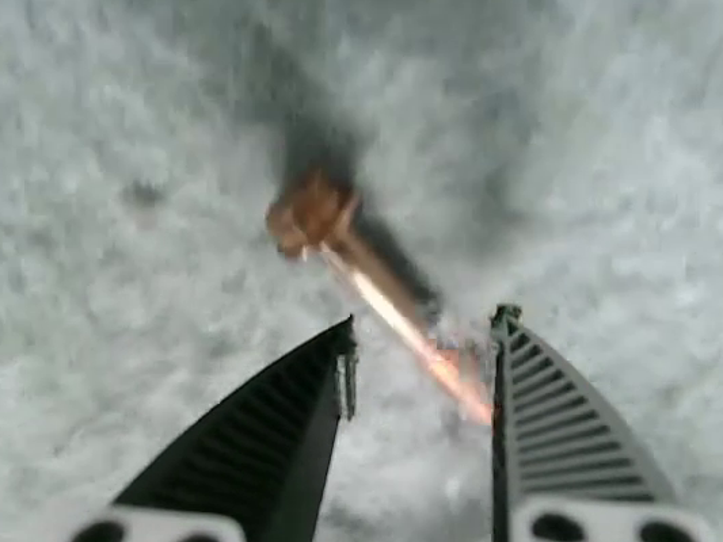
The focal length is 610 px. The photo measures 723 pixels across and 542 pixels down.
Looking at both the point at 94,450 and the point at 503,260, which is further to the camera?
the point at 94,450

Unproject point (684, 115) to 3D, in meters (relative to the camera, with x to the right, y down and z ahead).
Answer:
(0.064, -0.031, 0.121)

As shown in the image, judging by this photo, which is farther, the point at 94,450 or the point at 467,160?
the point at 94,450

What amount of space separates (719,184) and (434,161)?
0.06 meters

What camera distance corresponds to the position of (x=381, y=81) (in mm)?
121

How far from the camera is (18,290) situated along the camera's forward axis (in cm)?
14.5

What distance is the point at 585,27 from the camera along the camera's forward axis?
11.5 cm

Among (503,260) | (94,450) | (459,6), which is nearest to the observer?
(459,6)

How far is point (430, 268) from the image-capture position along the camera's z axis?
137 mm

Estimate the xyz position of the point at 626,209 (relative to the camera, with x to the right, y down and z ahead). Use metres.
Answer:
(0.056, -0.013, 0.129)

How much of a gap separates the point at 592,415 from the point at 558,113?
6.0 cm

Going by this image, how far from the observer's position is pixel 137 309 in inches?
5.73

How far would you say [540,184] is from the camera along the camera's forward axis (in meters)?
0.13

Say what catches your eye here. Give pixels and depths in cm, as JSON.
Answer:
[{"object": "grey carpet", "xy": [101, 130], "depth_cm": 12.8}, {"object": "copper bolt", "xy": [372, 282], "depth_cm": 13.5}]

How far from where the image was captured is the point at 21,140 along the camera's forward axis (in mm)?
129

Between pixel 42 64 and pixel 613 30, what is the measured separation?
0.11 m

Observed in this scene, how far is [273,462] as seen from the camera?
0.09m

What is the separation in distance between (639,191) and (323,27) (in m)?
0.07
